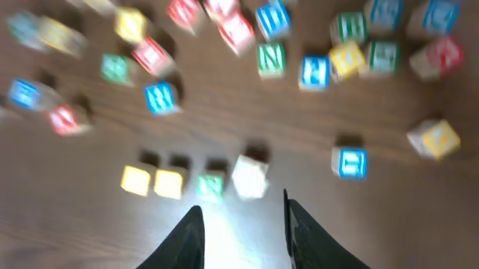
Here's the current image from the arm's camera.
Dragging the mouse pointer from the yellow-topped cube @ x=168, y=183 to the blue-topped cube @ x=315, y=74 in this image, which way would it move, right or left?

right

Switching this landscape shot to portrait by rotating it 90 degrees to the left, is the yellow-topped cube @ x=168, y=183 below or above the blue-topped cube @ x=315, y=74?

below

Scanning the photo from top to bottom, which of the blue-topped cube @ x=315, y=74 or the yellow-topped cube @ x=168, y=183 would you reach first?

the blue-topped cube

